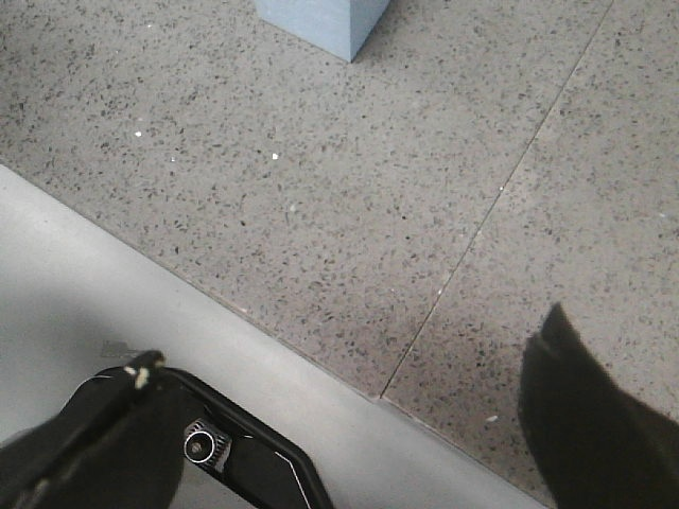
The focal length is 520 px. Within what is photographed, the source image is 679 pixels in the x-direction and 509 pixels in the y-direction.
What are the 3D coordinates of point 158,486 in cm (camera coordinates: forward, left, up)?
(9.1, 3.1, -4.2)

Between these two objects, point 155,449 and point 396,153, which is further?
point 396,153

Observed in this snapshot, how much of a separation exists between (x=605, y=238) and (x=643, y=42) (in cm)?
11.6

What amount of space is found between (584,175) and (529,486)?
5.90 inches

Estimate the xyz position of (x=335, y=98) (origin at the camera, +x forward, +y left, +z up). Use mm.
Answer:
(280, 0, 77)

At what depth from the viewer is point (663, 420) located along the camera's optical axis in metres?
0.074

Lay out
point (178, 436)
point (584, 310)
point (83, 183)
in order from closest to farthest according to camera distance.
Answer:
point (178, 436)
point (584, 310)
point (83, 183)

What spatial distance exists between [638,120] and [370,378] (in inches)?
7.55

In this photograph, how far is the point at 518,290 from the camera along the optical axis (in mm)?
250

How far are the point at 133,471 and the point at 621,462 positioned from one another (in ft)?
0.241

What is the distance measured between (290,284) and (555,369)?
0.173 meters

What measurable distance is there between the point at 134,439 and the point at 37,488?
0.020 meters

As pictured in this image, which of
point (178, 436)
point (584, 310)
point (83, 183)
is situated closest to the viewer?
point (178, 436)

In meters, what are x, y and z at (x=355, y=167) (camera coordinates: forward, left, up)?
(0.269, -0.010, 0.039)

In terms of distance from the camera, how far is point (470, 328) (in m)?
0.246

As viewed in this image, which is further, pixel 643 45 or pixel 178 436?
pixel 643 45

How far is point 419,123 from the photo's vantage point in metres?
0.275

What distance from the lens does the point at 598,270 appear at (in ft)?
0.827

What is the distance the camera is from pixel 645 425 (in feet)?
0.238

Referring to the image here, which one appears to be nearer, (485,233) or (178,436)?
(178,436)

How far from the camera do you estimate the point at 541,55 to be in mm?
285

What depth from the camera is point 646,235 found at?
0.257 m

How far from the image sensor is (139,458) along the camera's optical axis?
8.6cm
